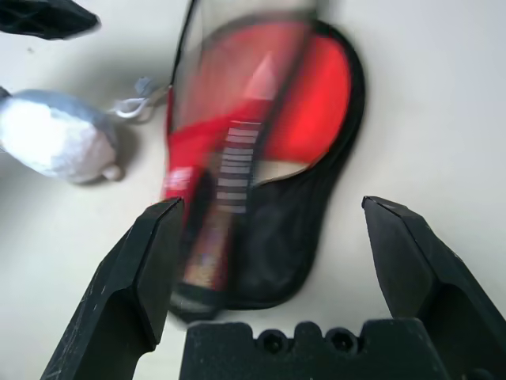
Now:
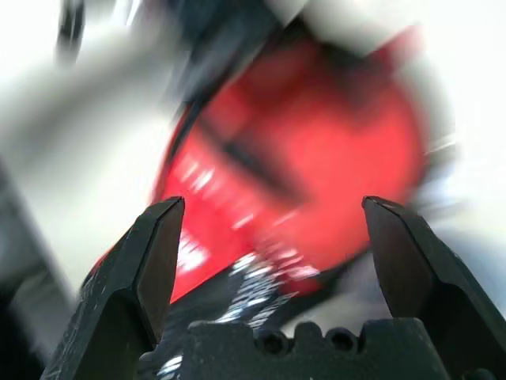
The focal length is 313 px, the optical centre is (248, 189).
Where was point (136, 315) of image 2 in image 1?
on the gripper
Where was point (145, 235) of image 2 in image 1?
on the gripper
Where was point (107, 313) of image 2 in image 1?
on the gripper
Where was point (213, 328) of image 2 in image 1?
on the gripper
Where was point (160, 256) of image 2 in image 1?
on the gripper
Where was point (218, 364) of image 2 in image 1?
on the gripper
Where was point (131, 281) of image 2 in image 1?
on the gripper
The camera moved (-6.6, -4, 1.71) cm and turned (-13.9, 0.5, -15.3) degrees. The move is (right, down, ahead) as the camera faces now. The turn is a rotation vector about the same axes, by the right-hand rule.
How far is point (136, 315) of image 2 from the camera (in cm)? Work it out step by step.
In image 1: it moves with the camera, so can't triangulate
Depth ≈ 7.6 cm
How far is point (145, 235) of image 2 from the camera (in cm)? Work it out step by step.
In image 1: it moves with the camera, so can't triangulate
Depth ≈ 8.6 cm
